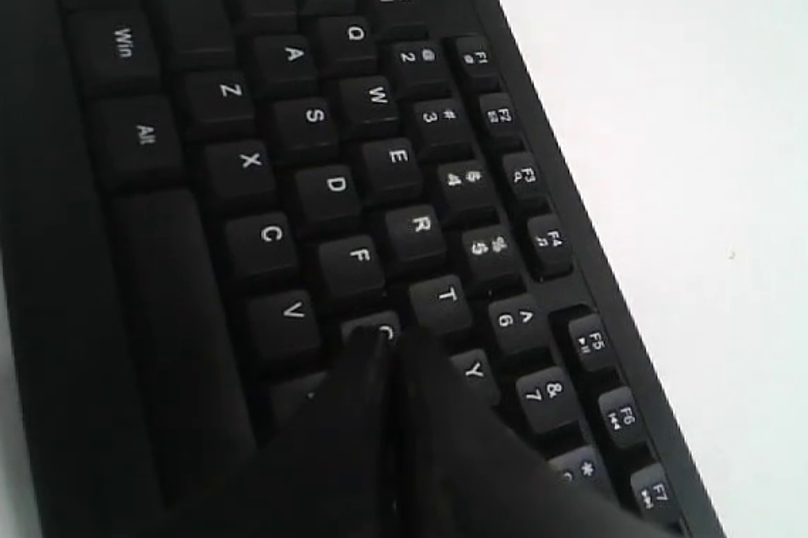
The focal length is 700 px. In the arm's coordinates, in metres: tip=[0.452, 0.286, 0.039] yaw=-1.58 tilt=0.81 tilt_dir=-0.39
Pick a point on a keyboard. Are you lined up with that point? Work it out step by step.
Keyboard: pixel (273, 141)
Where the gripper would land if lowered straight down: (332, 430)
Error right in the picture ≈ -0.017 m
Error up in the picture ≈ 0.066 m
Picture right, in the arm's axes = (cos(yaw), sin(yaw)) = (cos(-1.58), sin(-1.58)) = (-0.009, -1.000)
Picture up, in the arm's axes = (-sin(yaw), cos(yaw)) = (1.000, -0.009)
Move = error right · picture right + error up · picture up = -0.017 · (-0.009, -1.000) + 0.066 · (1.000, -0.009) = (0.066, 0.016) m
Target = tip + move = (0.452, 0.286) + (0.066, 0.016) = (0.518, 0.302) m
Distance to move = √(0.066² + 0.016²) = 0.068 m
Lined up (within 0.02 m)? 0.068 ≥ 0.02, so no
